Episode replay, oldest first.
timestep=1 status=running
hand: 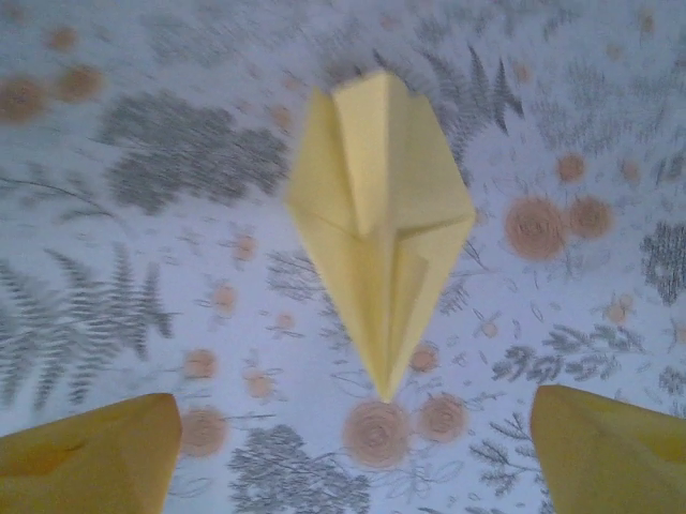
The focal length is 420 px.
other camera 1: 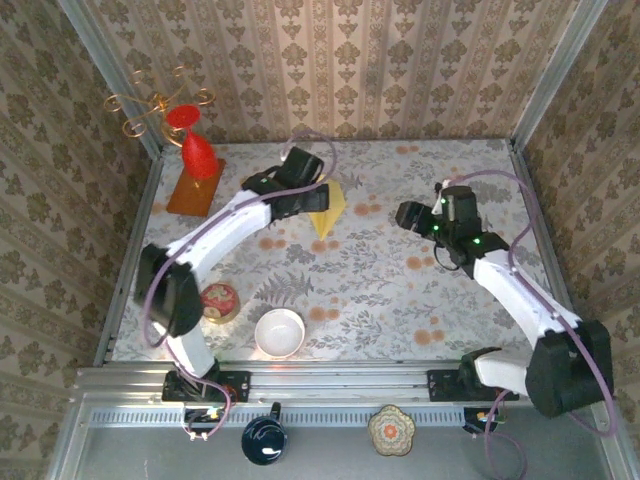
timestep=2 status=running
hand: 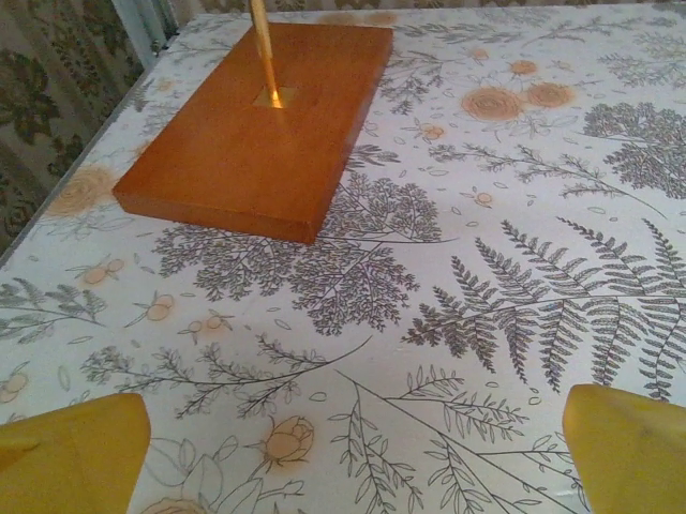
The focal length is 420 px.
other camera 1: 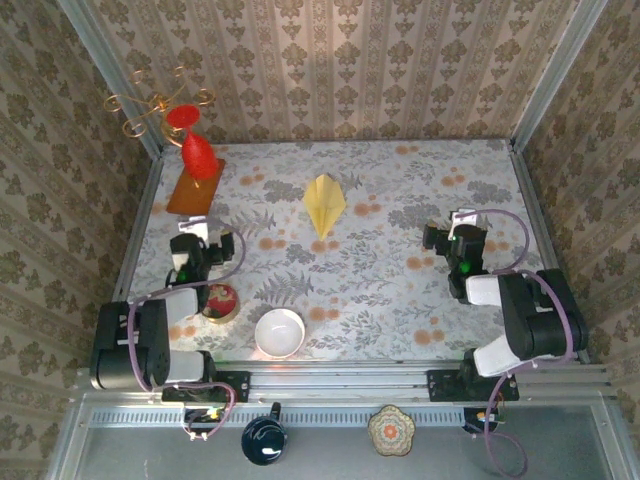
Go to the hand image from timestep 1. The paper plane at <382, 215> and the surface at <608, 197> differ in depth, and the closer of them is the paper plane at <382, 215>.
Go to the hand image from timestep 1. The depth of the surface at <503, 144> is 30.0 cm.
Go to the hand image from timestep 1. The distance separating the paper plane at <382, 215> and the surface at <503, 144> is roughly 12.2 cm.
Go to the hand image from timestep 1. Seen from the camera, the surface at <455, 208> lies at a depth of 27.9 cm.
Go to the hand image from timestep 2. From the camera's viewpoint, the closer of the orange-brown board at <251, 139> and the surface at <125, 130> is the orange-brown board at <251, 139>.
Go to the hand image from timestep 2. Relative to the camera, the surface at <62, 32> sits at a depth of 34.9 cm.
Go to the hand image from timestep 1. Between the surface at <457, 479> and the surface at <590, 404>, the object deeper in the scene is the surface at <457, 479>.
